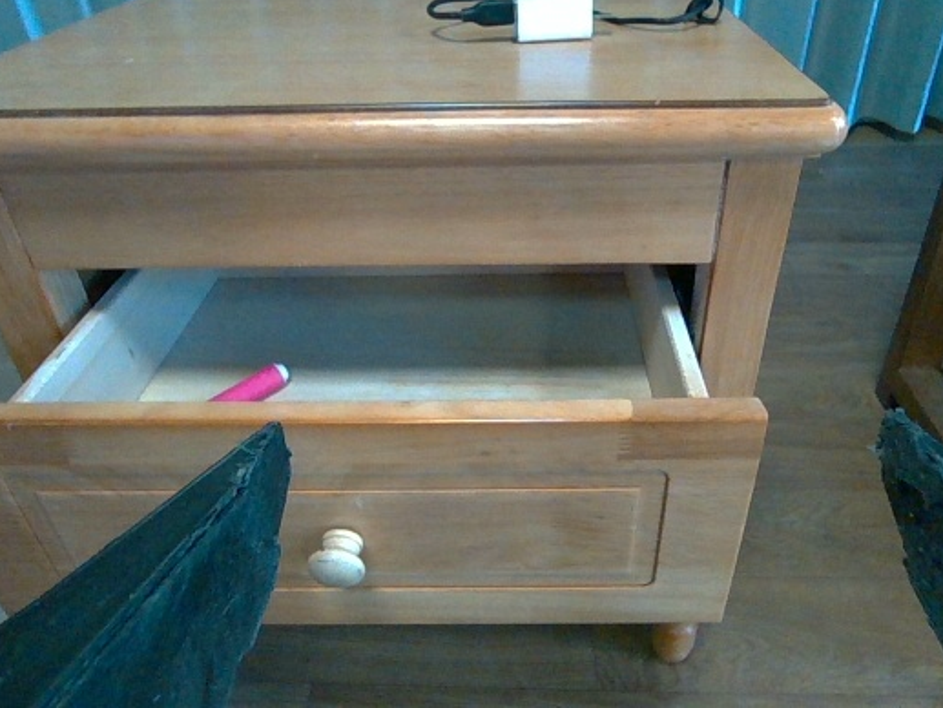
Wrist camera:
The Euclidean distance from the gripper fingertips to the pink marker located at column 250, row 382 is 42.0 centimetres.
